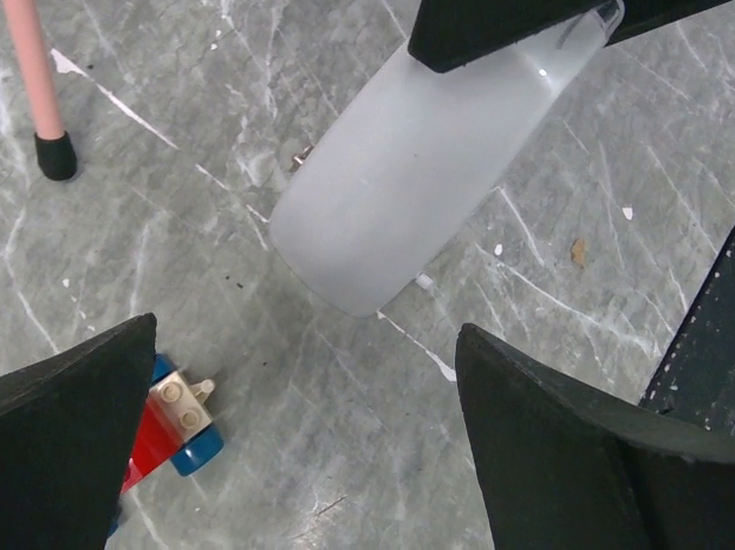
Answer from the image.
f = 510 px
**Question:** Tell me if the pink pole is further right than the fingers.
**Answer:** no

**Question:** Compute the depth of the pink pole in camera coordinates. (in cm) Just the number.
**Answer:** 27.3

